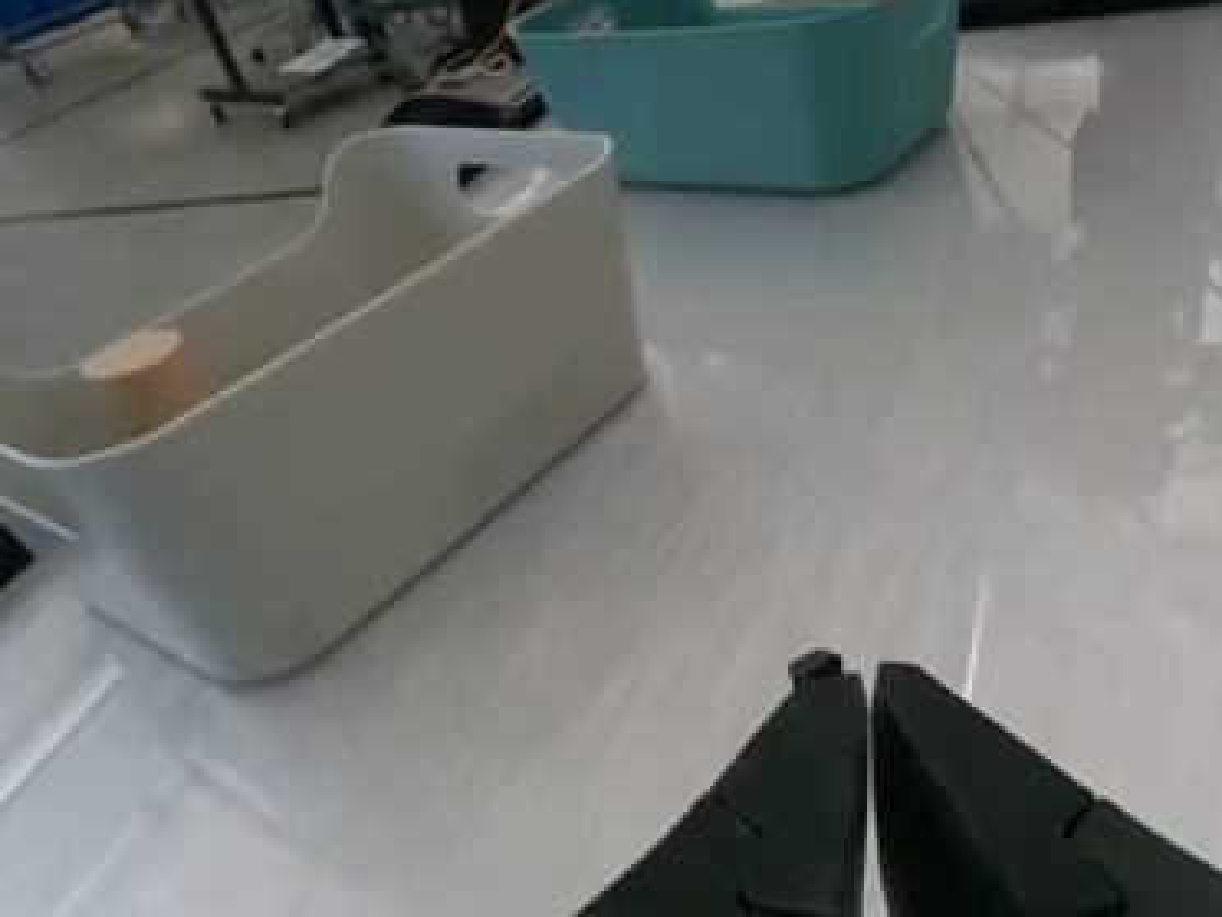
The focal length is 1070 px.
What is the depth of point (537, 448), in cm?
35.1
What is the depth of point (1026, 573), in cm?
28.0
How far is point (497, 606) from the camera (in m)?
0.317
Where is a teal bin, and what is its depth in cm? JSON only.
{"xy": [750, 96], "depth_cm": 47.5}
